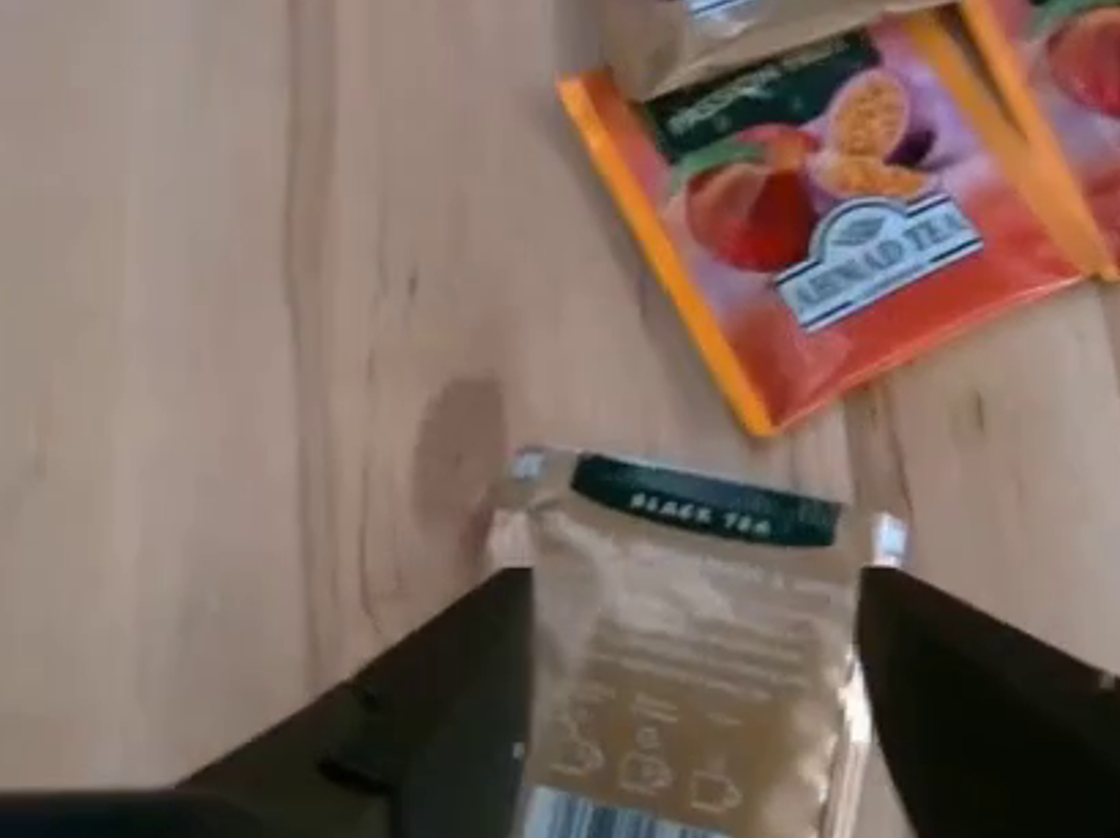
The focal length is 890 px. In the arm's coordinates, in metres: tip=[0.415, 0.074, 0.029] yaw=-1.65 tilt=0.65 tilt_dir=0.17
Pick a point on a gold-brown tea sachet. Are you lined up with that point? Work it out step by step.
Gold-brown tea sachet: pixel (678, 708)
Going straight down, the gripper lands at: (733, 619)
Gap right in the picture ≈ -0.009 m
Gap up in the picture ≈ -0.014 m
Picture right, in the arm's axes = (cos(yaw), sin(yaw)) = (cos(-1.65), sin(-1.65)) = (-0.079, -0.997)
Picture up, in the arm's axes = (-sin(yaw), cos(yaw)) = (0.997, -0.079)
Move = gap right × picture right + gap up × picture up = -0.009 × (-0.079, -0.997) + (-0.014) × (0.997, -0.079) = (-0.013, 0.010) m
New position = tip + move = (0.415, 0.074) + (-0.013, 0.010) = (0.402, 0.084) m
Length of the move = √((-0.013)² + 0.010²) = 0.016 m
Lined up (within 0.02 m)? 0.016 < 0.02, so yes
